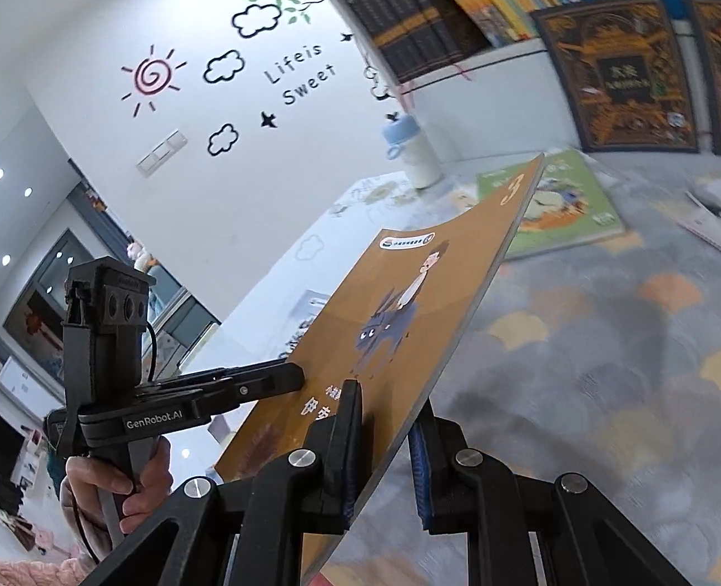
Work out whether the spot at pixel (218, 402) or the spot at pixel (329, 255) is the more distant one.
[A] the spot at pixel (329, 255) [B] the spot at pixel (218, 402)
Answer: A
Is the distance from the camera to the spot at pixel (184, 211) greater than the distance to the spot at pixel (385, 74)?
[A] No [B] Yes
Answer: B
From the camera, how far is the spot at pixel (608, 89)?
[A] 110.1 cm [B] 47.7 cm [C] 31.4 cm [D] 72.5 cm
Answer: C
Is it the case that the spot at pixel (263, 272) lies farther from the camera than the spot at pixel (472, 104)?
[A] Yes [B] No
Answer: A
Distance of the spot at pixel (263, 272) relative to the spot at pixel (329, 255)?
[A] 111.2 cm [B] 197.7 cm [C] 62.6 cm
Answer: A
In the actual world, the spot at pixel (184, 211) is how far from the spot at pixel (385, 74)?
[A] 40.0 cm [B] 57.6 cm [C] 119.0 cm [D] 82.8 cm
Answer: C
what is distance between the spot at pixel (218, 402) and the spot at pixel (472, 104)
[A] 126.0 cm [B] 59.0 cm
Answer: B
